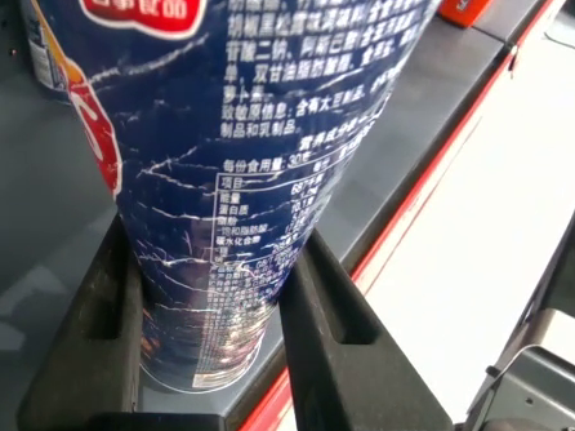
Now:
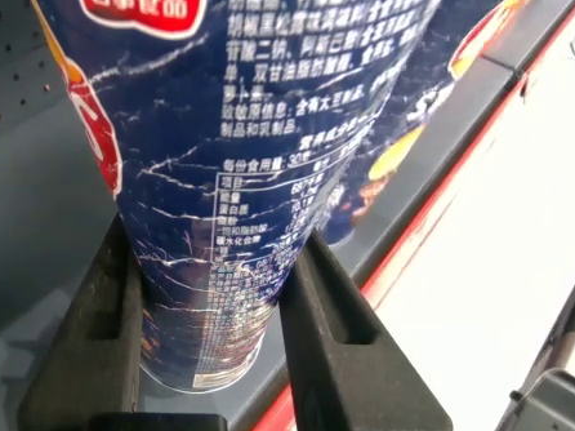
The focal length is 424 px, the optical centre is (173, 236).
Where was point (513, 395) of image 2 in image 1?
[490, 370]
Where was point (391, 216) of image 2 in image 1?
[382, 194]
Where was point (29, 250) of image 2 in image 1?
out of view
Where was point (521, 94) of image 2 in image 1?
[509, 69]
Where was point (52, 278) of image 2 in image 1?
[21, 263]
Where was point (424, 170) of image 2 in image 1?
[415, 146]
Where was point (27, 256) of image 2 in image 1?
out of view
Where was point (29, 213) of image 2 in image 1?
out of view
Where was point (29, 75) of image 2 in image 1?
out of view
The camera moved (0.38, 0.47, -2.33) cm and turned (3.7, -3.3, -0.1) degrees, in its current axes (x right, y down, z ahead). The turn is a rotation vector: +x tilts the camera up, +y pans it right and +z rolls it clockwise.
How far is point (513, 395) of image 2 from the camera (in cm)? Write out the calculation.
Match in image 1: (490, 370)
Lens distortion: small
Without the rotation = (490, 370) rotated by (-3.7, 3.3, 0.1) degrees = (538, 409)
Disparity in x = 538 − 513 = 25 px
Pixels from centre = 538 − 173 = 365 px
Depth = (focal length × move right − pixels from centre × move ahead) / disparity = (424 × 0.38 − 365 × (-2.33)) / 25 = (161.12 − (-850.45)) / 25 = 1011.57 / 25 = 40.5 cm
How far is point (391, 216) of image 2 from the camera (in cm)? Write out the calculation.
Match in image 1: (382, 194)
Lens distortion: small
Without the rotation = (382, 194) rotated by (-3.7, 3.3, 0.1) degrees = (412, 221)
Disparity in x = 412 − 391 = 21 px
Pixels from centre = 412 − 173 = 239 px
Depth = (focal length × move right − pixels from centre × move ahead) / disparity = (424 × 0.38 − 239 × (-2.33)) / 21 = (161.12 − (-556.87)) / 21 = 717.99 / 21 = 34.2 cm
